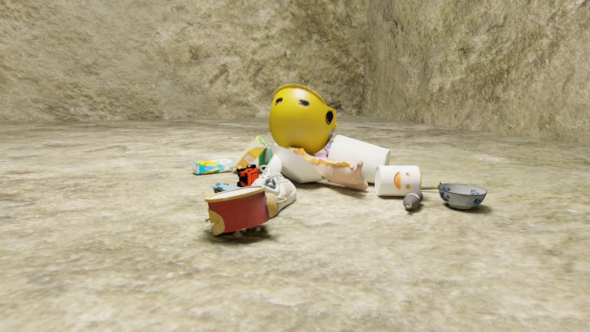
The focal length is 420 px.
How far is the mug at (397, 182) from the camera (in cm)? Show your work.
Endpoints: (374, 180), (421, 180)
Actual span ≈ 12.3 cm
Apparent span = 421 − 374 = 47 px
Distance = focal length × actual span / apparent span = 420 × 12.3 / 47 = 109.9 cm
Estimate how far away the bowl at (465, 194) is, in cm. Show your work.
Endpoints: (437, 187), (487, 192)
Actual span ≈ 12.2 cm
Apparent span = √((487 − 437)² + (192 − 187)²) = 50 px
Distance = focal length × actual span / apparent span = 420 × 12.2 / 50 = 102.5 cm
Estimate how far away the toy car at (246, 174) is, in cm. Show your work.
Endpoints: (247, 165), (247, 186)
Actual span ≈ 5.8 cm
Apparent span = 186 − 165 = 21 px
Distance = focal length × actual span / apparent span = 420 × 5.8 / 21 = 116.0 cm
